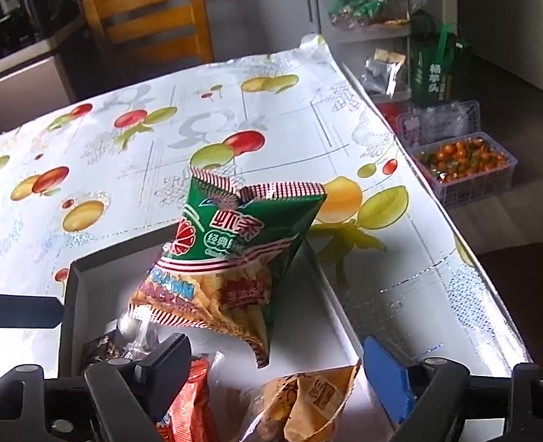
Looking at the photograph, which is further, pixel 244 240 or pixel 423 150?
pixel 423 150

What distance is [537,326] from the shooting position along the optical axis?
22.44 inches

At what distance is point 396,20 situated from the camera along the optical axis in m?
1.263

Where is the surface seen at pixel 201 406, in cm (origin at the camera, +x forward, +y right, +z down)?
(20.3, -3.7, 9.7)

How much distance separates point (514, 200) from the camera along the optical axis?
4.528 ft

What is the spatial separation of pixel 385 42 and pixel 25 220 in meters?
1.327

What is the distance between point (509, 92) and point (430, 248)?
2217 millimetres

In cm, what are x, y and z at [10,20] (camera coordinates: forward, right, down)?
(111.8, -89.8, -69.9)

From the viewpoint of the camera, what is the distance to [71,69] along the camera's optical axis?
3.930 ft

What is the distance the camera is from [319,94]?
0.530m

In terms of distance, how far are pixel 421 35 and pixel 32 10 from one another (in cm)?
137.2

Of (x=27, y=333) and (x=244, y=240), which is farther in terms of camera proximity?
(x=27, y=333)

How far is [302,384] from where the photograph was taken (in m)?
0.194

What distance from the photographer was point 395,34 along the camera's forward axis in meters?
1.286

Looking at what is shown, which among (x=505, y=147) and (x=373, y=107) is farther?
(x=505, y=147)

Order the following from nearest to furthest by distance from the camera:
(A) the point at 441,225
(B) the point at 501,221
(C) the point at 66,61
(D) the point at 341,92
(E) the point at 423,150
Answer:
(A) the point at 441,225 < (D) the point at 341,92 < (C) the point at 66,61 < (B) the point at 501,221 < (E) the point at 423,150

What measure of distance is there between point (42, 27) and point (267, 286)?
140.2 cm

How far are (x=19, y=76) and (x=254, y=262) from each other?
1248mm

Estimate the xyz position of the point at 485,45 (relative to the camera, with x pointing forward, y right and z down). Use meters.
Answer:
(2.277, 1.363, -1.144)

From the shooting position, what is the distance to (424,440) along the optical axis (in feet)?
0.197

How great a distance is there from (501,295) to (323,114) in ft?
1.435

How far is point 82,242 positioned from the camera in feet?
1.325

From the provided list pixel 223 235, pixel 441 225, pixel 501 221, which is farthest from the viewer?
pixel 501 221
